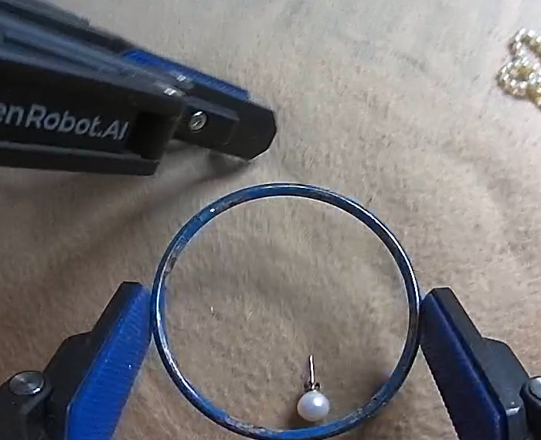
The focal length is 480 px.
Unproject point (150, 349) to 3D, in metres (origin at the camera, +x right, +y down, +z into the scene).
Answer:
(-0.035, 0.039, 0.134)

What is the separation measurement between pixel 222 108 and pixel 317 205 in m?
0.04

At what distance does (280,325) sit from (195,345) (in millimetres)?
25

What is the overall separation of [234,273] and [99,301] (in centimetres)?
4.4

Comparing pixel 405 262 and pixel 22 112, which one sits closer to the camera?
pixel 22 112

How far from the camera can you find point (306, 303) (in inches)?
5.47

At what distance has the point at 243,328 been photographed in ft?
0.45

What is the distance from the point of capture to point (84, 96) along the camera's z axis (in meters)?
0.07

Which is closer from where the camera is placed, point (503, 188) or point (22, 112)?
point (22, 112)

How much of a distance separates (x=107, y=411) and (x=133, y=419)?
0.04m

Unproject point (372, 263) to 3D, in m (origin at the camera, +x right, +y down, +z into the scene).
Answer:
(0.031, 0.014, 0.143)

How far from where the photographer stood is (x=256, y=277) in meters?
0.14

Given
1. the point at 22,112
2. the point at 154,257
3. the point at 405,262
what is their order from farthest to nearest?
the point at 154,257, the point at 405,262, the point at 22,112

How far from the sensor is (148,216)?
156 mm

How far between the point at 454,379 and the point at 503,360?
11mm

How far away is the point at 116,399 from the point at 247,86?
0.13 meters

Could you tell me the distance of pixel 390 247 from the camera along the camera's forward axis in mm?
129

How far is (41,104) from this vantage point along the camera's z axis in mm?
64

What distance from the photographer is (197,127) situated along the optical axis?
125 mm

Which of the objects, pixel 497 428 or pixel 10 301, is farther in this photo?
pixel 10 301

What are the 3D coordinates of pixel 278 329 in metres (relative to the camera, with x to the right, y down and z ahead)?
(0.002, 0.032, 0.136)

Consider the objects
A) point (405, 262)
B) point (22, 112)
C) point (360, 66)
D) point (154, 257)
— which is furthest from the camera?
point (360, 66)

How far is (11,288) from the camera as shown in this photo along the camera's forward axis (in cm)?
14.6
